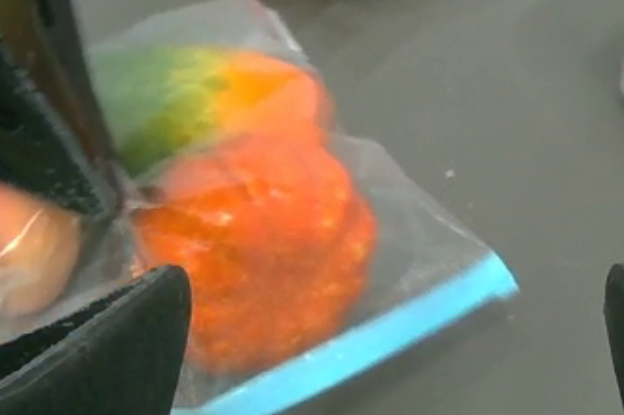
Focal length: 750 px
the pumpkin located at (266, 220) sideways distance from gripper:
left by 0.042 meters
the pumpkin located at (266, 220) camera depth:
0.230 meters
